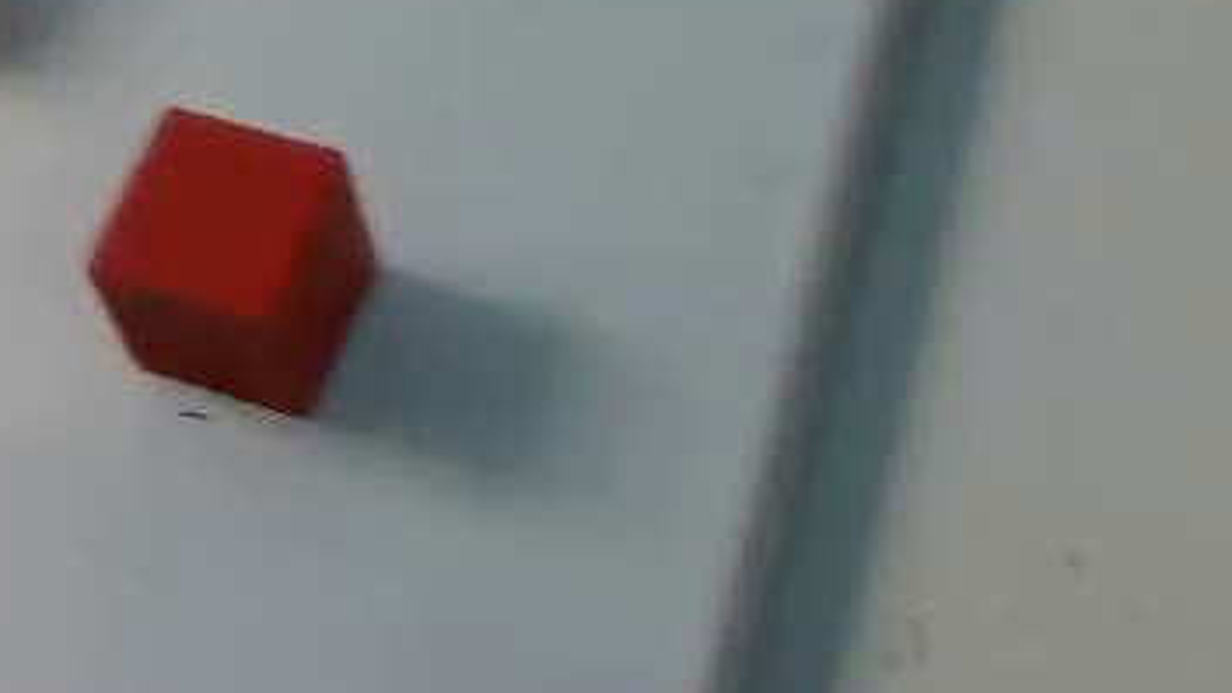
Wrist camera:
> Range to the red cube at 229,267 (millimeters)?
499 millimeters
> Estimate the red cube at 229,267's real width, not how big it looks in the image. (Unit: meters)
0.068 meters
